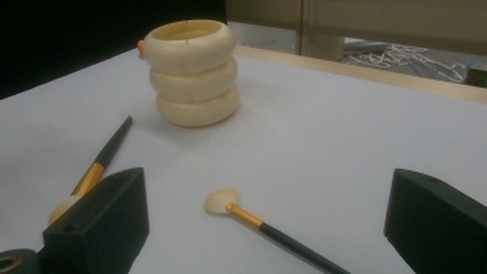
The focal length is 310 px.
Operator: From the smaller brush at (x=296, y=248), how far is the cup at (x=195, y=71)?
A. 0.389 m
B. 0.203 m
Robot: B
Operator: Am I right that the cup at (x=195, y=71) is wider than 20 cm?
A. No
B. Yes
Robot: A
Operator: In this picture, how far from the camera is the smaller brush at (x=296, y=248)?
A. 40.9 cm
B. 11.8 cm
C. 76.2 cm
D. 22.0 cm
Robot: D
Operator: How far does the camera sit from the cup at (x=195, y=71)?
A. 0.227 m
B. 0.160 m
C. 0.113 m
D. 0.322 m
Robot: D
